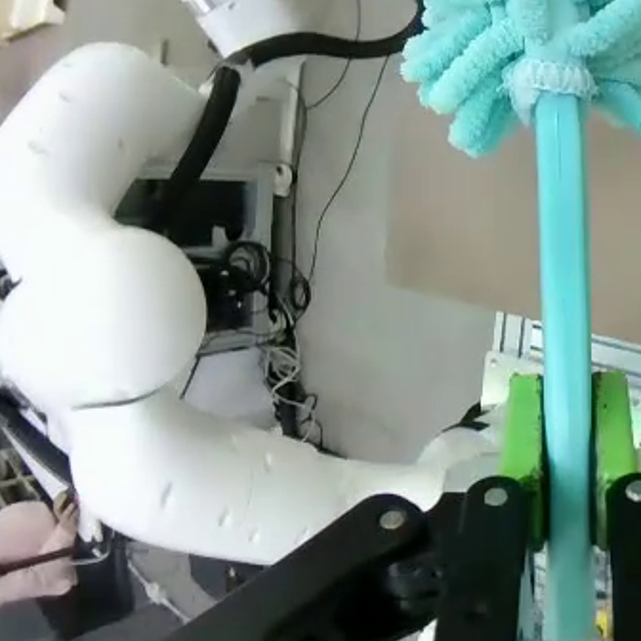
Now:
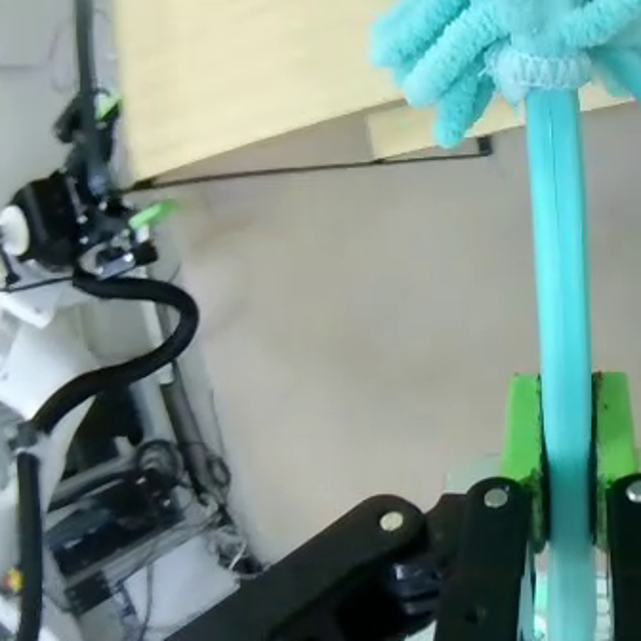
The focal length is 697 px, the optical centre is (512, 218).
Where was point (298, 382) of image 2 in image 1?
hidden
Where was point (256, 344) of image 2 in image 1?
hidden
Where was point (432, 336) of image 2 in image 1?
hidden
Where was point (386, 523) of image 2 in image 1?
on the gripper
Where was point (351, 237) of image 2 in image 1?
out of view
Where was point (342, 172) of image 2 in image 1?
out of view
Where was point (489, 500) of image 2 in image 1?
on the gripper
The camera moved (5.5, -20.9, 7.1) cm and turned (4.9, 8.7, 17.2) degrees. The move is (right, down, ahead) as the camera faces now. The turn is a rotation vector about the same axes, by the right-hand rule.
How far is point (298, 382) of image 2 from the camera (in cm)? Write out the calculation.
In image 1: hidden, so can't triangulate
Depth by eye ≈ 73.5 cm
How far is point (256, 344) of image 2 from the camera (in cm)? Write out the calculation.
In image 1: hidden, so can't triangulate
Depth by eye ≈ 76.1 cm
